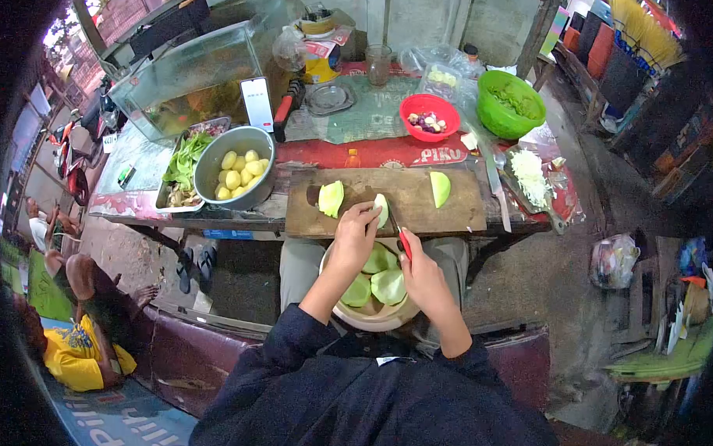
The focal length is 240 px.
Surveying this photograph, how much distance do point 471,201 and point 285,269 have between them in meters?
0.441

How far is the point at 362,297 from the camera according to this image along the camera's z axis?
524 mm

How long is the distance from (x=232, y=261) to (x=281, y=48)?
1036 millimetres

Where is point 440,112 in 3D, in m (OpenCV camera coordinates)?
(0.223, -0.296, 0.568)

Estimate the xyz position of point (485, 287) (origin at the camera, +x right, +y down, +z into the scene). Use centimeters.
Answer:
(64.2, 32.9, 105.6)

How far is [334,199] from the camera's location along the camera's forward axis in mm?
461

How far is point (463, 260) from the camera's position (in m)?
0.495

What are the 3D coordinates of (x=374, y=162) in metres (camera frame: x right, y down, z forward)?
(0.043, -0.143, 0.558)

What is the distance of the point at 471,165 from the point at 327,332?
503 mm

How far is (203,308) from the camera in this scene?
1.063 m

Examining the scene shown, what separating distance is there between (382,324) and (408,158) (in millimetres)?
380

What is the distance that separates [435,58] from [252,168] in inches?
26.00

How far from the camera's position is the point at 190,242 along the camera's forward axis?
119.2 centimetres

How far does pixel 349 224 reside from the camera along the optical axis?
39.7 cm

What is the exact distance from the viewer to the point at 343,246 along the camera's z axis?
0.392 meters

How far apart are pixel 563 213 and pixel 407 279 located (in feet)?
1.652

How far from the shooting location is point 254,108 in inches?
20.64

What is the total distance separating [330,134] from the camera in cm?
58.4
